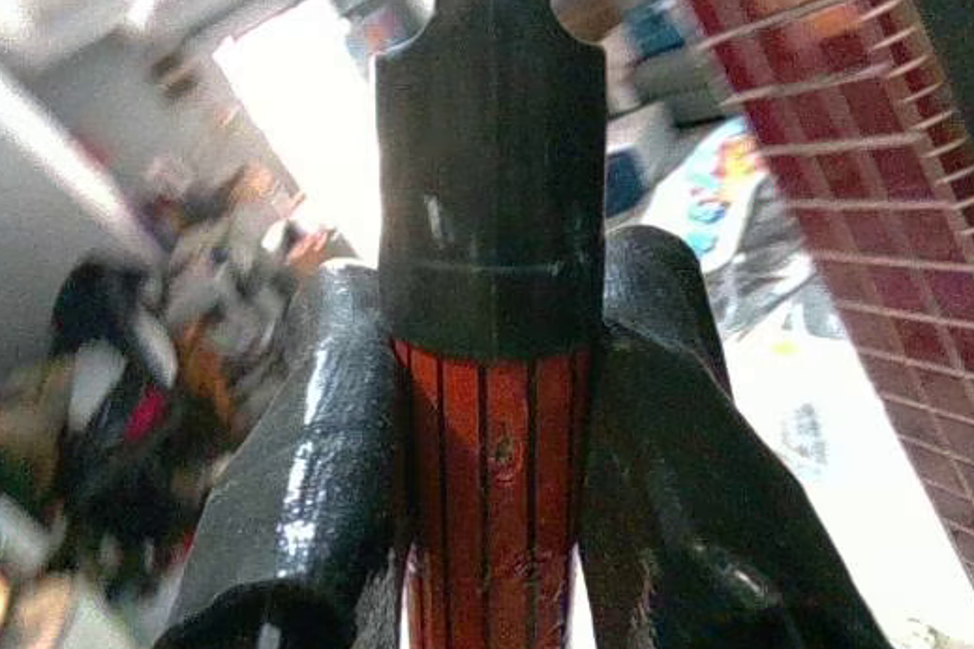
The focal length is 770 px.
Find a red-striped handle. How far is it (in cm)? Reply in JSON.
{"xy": [496, 428], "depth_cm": 7.5}
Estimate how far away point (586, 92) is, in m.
0.067
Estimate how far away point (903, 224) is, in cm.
49.6
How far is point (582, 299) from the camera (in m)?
0.072
